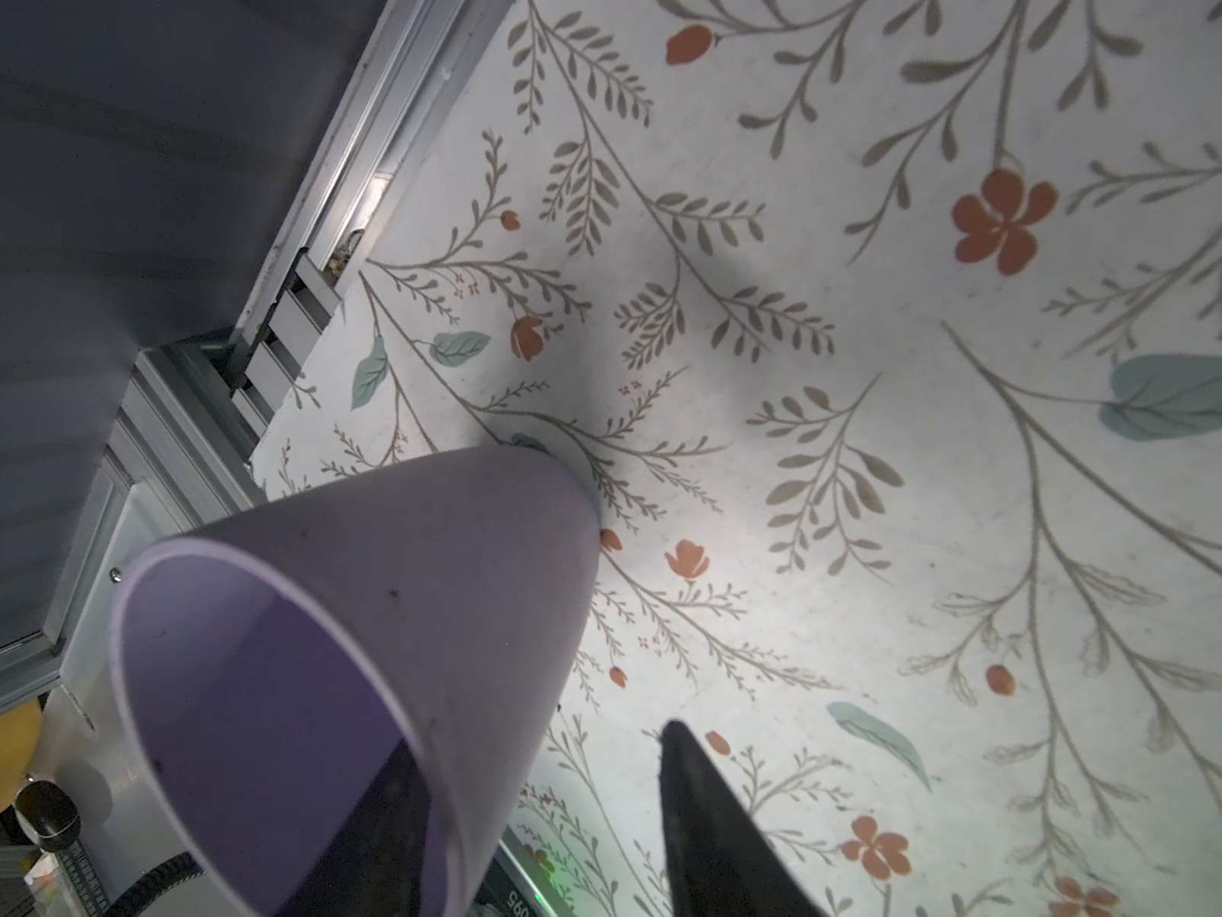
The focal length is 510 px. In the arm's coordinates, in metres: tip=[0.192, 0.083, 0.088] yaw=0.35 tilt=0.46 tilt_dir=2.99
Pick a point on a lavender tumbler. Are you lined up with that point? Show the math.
Lavender tumbler: pixel (260, 698)
Spot straight below the gripper: (543, 748)
Gap right in the image ≈ -0.070 m
Gap up in the image ≈ -0.008 m, ignoring height (the point only appears above the landing spot because of the viewpoint)
Image right, in the arm's axes = (cos(yaw), sin(yaw)) = (cos(0.35), sin(0.35)) = (0.939, 0.343)
Image up, in the arm's axes = (-sin(yaw), cos(yaw)) = (-0.343, 0.939)
Move = gap right × image right + gap up × image up = -0.070 × (0.939, 0.343) + (-0.008) × (-0.343, 0.939) = (-0.063, -0.032) m
New position = tip + move = (0.192, 0.083) + (-0.063, -0.032) = (0.129, 0.051) m
Length of the move = √((-0.063)² + (-0.032)²) = 0.071 m
Lined up (within 0.02 m)? 0.071 ≥ 0.02, so no
